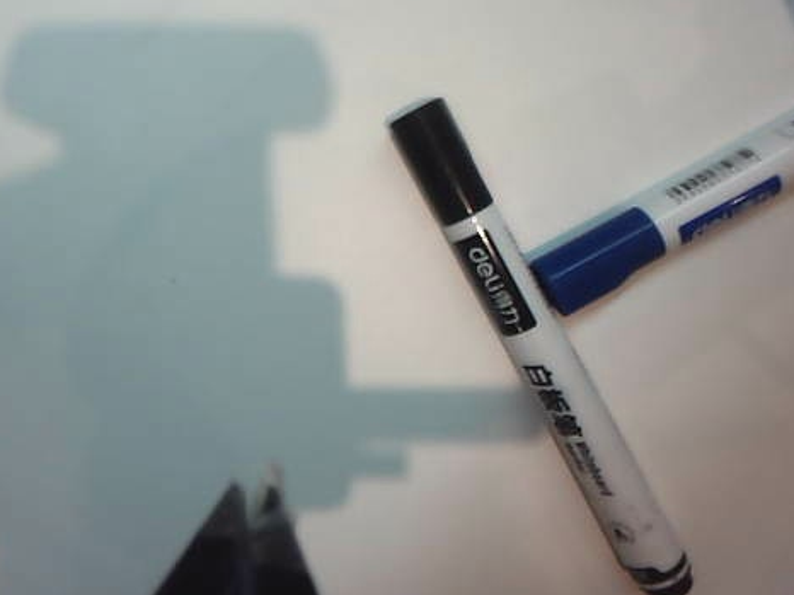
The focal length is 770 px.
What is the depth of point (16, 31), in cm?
21.2
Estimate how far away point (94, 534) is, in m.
0.216
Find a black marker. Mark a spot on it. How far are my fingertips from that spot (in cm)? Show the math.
Where the fingertips would meet: at (250, 516), depth ≈ 9.5 cm
Black marker: at (523, 360), depth ≈ 19.8 cm
Forward = object depth - fingertip depth = 19.8 - 9.5 = 10.3 cm
Right of the fingertips ≈ 6.0 cm
Down from the fingertips ≈ 0.2 cm
Distance = √(forward² + right² + down²) = √(10.3² + 6.0² + 0.2²) = 11.9 cm
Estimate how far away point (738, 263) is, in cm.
21.0
